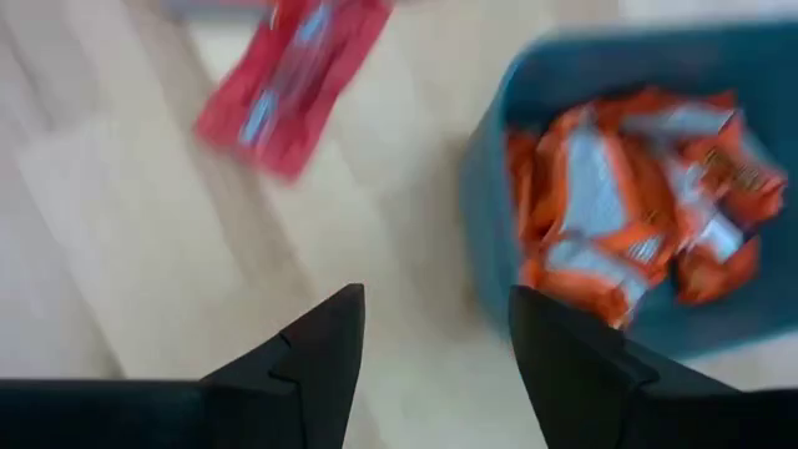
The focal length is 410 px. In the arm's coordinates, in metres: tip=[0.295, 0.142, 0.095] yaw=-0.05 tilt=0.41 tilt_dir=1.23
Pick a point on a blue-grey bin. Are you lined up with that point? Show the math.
Blue-grey bin: at (571, 69)
Spot straight below the gripper: (396, 268)
Error right in the picture: about 0.068 m
Error up in the picture: about 0.086 m
Picture right, in the arm's axes = (cos(yaw), sin(yaw)) = (cos(-0.05), sin(-0.05)) = (0.999, -0.050)
Picture up, in the arm's axes = (-sin(yaw), cos(yaw)) = (0.050, 0.999)
Move = error right * picture right + error up * picture up = 0.068 * (0.999, -0.050) + 0.086 * (0.050, 0.999) = (0.072, 0.083) m
New position = tip + move = (0.295, 0.142) + (0.072, 0.083) = (0.367, 0.225) m
Distance to move = sqrt(0.072^2 + 0.083^2) = 0.110 m
Lined up (within 0.02 m)? 0.110 >= 0.02, so no
